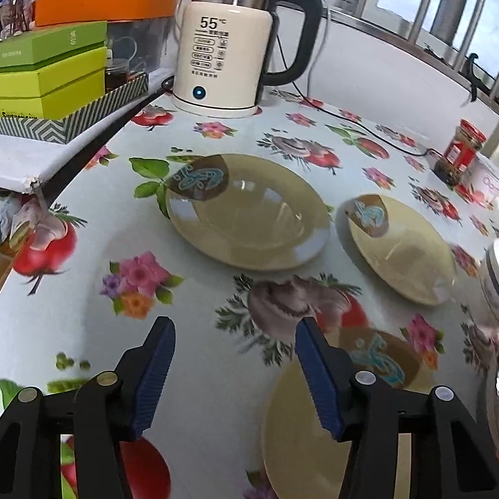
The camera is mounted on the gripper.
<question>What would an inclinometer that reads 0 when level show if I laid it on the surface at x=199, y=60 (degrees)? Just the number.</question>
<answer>87</answer>
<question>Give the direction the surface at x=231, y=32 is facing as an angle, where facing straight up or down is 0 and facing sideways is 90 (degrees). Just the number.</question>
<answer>85</answer>
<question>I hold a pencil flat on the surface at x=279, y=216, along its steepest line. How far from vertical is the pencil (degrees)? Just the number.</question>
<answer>81</answer>
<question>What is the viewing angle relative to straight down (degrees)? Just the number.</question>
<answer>42</answer>
